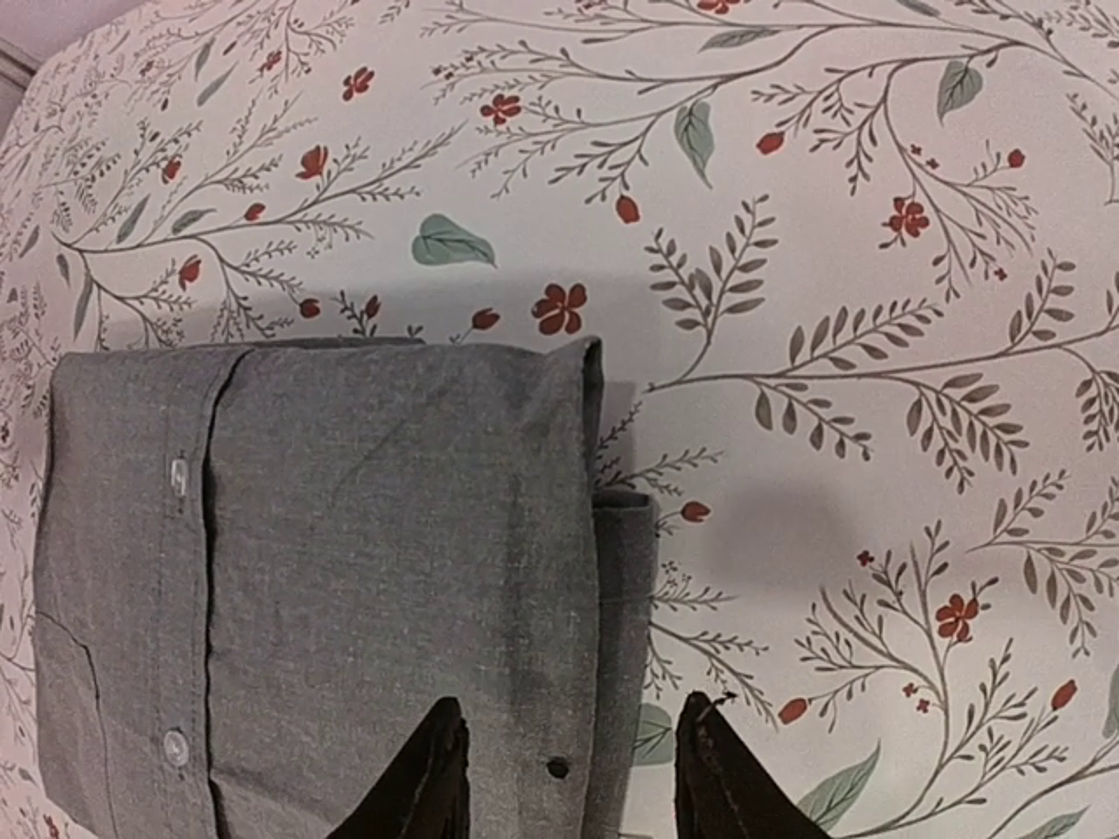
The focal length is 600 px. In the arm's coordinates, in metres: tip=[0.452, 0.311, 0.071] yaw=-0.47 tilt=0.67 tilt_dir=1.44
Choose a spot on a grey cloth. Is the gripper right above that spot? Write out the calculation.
Grey cloth: pixel (305, 540)
Spot straight below the gripper: (622, 657)
Gap right in the image ≈ -0.075 m
Gap up in the image ≈ 0.030 m
Image right, in the arm's axes = (cos(yaw), sin(yaw)) = (cos(-0.47), sin(-0.47)) = (0.892, -0.453)
Image up, in the arm's axes = (-sin(yaw), cos(yaw)) = (0.453, 0.892)
Move = gap right × image right + gap up × image up = -0.075 × (0.892, -0.453) + 0.030 × (0.453, 0.892) = (-0.053, 0.061) m
Target = tip + move = (0.452, 0.311) + (-0.053, 0.061) = (0.399, 0.372) m
Distance to move = √((-0.053)² + 0.061²) = 0.081 m
Lined up (within 0.02 m)? 0.081 ≥ 0.02, so no
